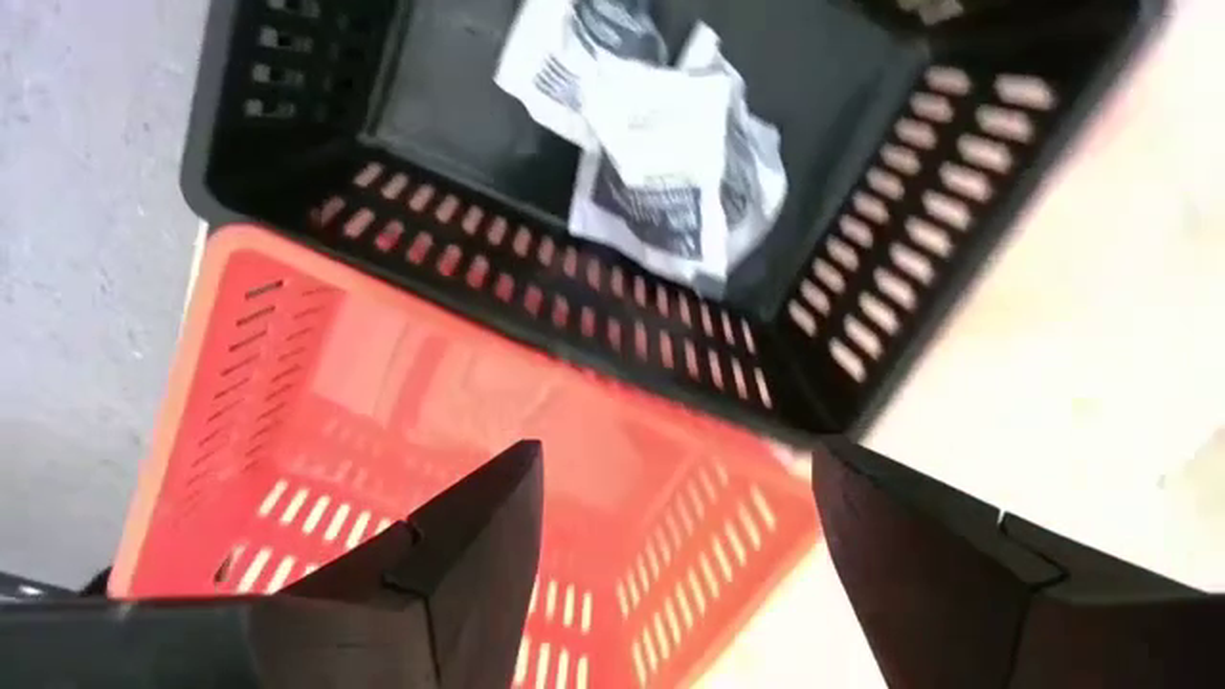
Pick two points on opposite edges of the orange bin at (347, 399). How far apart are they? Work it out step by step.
Real span ~ 15.0 cm
Opposite edges: (164, 405), (775, 581)
Span in pixels = sqrt((775 - 164)**2 + (581 - 405)**2) = 636 px
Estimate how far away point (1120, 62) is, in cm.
11.4
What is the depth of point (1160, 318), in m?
0.199
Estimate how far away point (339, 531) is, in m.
0.197
